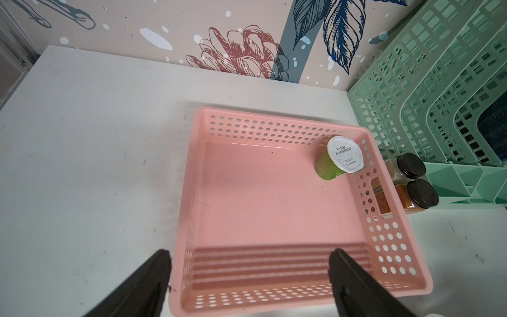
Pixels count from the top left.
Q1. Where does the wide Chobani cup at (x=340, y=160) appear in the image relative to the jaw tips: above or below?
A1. In the image, the wide Chobani cup at (x=340, y=160) is above the jaw tips.

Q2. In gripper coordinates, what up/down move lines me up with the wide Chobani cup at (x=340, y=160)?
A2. You'd move 6.4 cm down.

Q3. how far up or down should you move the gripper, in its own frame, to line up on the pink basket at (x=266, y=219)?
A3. You'd move 14.8 cm down.

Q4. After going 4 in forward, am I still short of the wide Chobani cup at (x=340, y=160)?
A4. yes

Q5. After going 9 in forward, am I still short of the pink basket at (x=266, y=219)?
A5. no

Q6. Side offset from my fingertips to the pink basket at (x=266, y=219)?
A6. Best guess: 2.8 cm to the right.

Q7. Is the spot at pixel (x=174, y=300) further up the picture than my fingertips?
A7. No.

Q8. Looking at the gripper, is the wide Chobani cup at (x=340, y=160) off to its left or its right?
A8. Pretty sure it's right.

